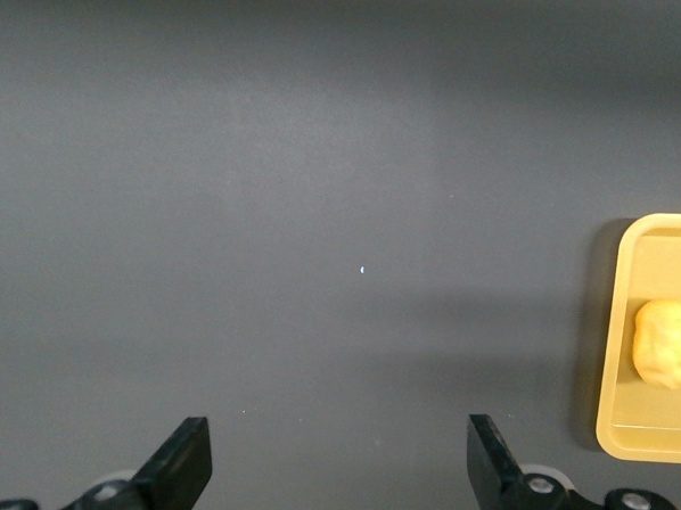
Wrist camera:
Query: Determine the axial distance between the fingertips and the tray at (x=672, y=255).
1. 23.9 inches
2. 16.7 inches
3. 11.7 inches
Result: 3. 11.7 inches
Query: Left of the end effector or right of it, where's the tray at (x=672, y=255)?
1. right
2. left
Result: 1. right
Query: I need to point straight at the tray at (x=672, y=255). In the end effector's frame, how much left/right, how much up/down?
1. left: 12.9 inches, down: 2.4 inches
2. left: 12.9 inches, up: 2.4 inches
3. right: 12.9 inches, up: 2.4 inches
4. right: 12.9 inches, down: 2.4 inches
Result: 3. right: 12.9 inches, up: 2.4 inches
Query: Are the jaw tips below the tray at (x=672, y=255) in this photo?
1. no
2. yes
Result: 2. yes
